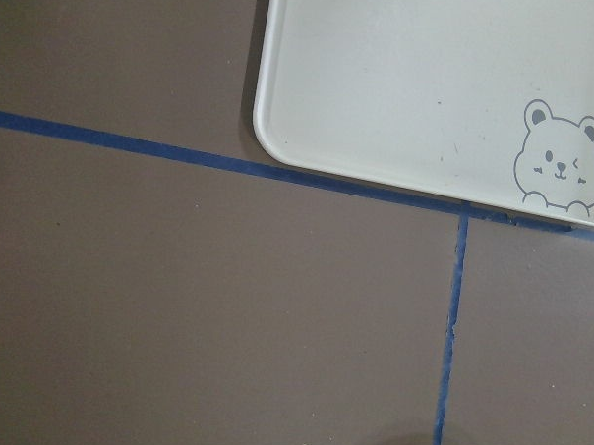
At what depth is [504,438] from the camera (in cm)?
41.5

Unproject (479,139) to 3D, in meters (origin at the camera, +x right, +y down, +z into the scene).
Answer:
(0.163, -0.075, 0.408)

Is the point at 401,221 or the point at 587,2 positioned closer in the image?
the point at 401,221

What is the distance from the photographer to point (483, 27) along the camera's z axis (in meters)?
0.411

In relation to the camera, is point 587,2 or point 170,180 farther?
point 587,2

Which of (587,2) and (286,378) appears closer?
(286,378)

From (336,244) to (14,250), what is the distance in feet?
0.726

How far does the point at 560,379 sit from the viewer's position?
0.438 m

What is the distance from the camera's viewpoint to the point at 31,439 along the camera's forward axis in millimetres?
291

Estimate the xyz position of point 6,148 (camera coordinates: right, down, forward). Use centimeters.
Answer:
(-18.2, -4.6, 28.9)

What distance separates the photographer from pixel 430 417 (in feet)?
1.276

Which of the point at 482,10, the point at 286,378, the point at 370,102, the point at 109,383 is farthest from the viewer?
the point at 482,10

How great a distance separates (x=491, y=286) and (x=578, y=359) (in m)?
0.134

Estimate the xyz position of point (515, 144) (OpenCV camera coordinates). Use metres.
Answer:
(0.203, -0.072, 0.421)

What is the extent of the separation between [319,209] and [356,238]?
0.040 metres

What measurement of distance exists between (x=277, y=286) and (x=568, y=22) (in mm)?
389

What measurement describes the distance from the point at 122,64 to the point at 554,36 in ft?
1.301

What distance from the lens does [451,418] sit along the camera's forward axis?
15.59 inches

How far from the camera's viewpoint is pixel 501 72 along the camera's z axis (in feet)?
1.368

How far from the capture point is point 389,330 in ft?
1.237

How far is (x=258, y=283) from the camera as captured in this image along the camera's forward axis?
13.42 inches

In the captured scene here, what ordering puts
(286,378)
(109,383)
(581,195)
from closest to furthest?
(109,383), (286,378), (581,195)

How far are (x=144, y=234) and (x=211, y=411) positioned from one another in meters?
0.136
